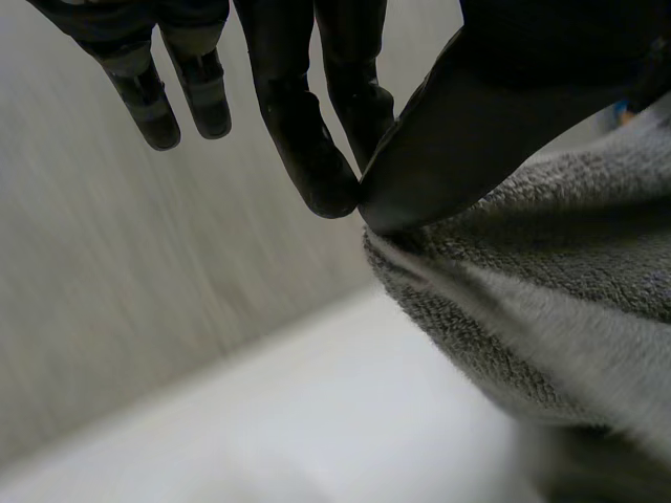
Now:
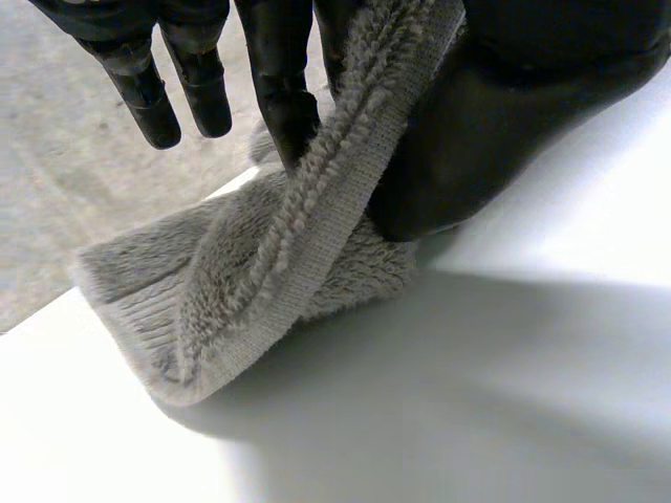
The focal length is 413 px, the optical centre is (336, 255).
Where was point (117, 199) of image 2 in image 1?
[249, 303]
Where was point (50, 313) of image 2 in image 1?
[179, 400]
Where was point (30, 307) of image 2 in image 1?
[161, 384]
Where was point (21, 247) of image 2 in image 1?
[169, 332]
